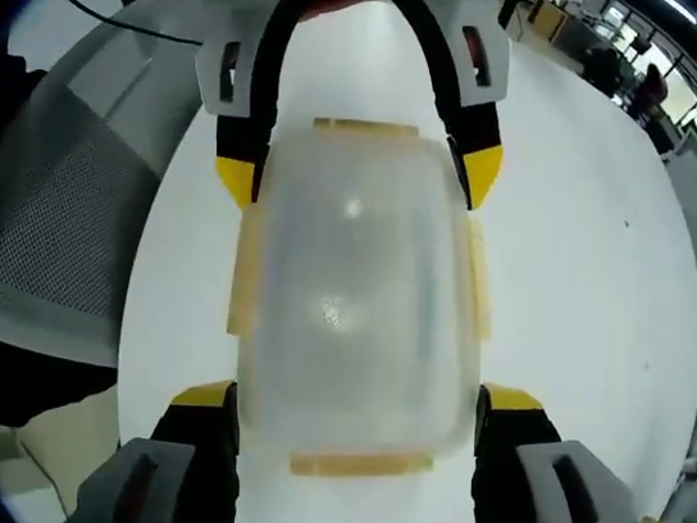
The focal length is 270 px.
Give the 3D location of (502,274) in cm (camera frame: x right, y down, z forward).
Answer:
(12.5, 1.0, 19.5)

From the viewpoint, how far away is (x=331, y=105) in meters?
0.242

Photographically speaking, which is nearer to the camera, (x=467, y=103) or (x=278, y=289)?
(x=467, y=103)

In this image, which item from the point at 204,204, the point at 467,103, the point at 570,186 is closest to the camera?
the point at 467,103

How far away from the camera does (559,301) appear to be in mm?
191

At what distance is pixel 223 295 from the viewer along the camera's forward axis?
0.587 feet

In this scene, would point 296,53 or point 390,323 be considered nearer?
point 390,323

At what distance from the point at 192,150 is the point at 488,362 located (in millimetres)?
320

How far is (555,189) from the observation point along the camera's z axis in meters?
0.232

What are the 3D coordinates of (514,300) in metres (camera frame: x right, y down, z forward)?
(0.134, 0.031, 0.189)

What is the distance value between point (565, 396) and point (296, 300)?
0.248 m

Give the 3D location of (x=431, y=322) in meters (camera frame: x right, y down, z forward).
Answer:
(0.048, 0.035, 0.150)

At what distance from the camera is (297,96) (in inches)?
9.68

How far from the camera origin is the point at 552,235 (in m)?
0.212

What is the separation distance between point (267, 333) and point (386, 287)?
0.074 meters

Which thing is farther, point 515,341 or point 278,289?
point 515,341

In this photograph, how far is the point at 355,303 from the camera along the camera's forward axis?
6.00 inches

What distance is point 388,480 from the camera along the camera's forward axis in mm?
143

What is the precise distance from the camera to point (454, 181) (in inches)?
7.14

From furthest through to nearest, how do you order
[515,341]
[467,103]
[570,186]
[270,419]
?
[570,186] > [515,341] > [270,419] > [467,103]

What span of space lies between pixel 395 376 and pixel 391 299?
44mm

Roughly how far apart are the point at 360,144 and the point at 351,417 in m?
0.175

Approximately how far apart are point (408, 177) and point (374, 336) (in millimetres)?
106
